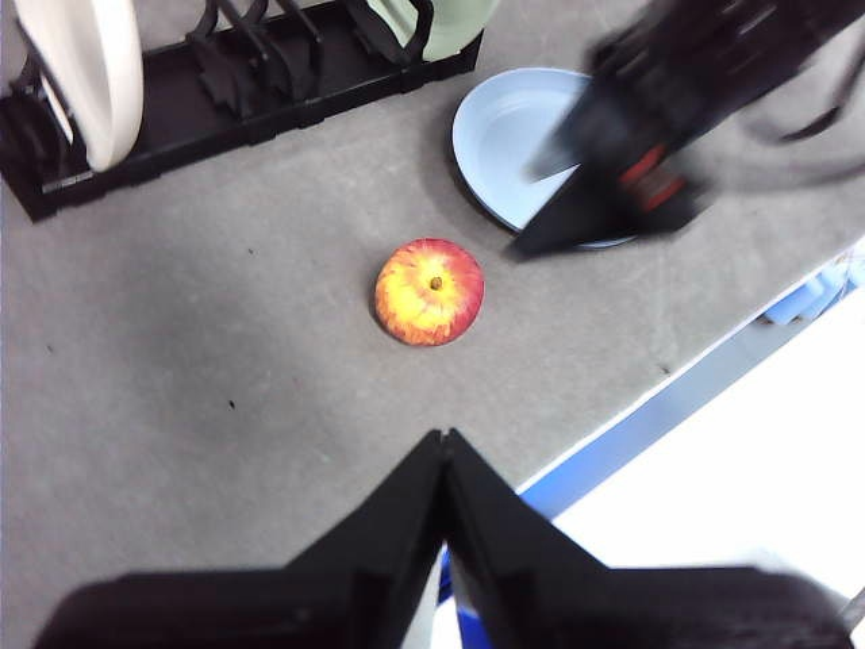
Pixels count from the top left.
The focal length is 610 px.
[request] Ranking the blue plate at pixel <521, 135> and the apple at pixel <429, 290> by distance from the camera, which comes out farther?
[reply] The blue plate is the farther one.
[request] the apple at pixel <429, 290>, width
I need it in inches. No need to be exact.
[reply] Around 3 inches, I'd say.
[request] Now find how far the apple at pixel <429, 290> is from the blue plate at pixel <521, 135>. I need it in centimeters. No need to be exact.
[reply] Close to 21 centimeters.
